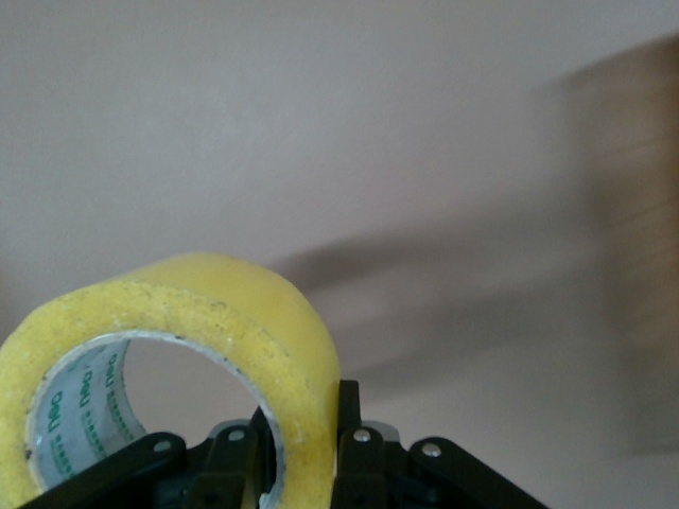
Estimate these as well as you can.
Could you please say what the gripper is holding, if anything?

The gripper is holding a roll of yellow tape by its side.

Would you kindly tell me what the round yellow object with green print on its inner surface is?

It is a roll of tape.

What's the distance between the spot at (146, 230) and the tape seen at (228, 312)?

22.3 cm

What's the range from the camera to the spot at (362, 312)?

30.6 cm

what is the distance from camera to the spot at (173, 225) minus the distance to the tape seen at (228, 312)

18.6 cm

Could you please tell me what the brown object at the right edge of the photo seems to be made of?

It seems to be made of wood, though it looks blurry.

